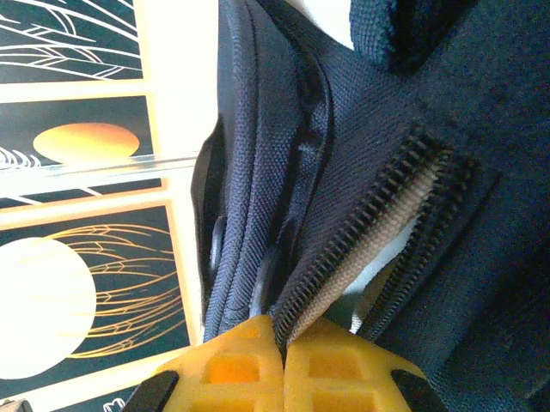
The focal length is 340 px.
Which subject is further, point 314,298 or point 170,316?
point 170,316

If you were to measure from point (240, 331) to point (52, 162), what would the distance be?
748mm

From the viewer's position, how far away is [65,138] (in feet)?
2.00

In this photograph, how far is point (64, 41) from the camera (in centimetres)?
41.7

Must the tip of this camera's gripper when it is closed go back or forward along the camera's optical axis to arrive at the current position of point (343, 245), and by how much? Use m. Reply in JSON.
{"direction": "back", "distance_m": 0.028}

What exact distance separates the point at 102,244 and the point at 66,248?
6.8cm

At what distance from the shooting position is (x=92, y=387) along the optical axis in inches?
24.55

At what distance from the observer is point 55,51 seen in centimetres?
42.9

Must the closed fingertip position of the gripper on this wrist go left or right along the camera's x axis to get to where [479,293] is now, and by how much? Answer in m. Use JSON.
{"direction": "right", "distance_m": 0.040}

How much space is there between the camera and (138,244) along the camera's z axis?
721mm

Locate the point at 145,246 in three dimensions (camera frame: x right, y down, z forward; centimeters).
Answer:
(-27.5, 7.9, 72.3)

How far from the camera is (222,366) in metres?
0.07

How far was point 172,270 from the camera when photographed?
0.72 m

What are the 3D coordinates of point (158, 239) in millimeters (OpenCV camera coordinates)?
(-251, 65, 733)

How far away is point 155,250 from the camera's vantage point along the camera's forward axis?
28.56 inches

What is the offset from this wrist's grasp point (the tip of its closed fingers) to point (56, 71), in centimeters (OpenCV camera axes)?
(-30.1, -22.3, 36.6)

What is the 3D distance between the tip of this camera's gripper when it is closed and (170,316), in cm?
66.2

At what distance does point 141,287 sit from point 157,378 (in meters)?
0.70

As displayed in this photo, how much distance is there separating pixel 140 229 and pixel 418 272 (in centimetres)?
73.7

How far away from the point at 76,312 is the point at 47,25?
50.6 cm

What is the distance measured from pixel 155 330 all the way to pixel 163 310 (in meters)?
0.04

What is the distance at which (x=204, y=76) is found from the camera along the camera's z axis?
53.5 cm

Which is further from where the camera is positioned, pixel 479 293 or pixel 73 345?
pixel 73 345

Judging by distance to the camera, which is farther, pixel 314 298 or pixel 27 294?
pixel 27 294

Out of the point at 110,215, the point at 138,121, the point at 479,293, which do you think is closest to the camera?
the point at 479,293

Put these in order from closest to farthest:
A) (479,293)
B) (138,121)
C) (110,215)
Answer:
1. (479,293)
2. (138,121)
3. (110,215)

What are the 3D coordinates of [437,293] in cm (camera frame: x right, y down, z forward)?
(3.4, 1.7, 7.1)
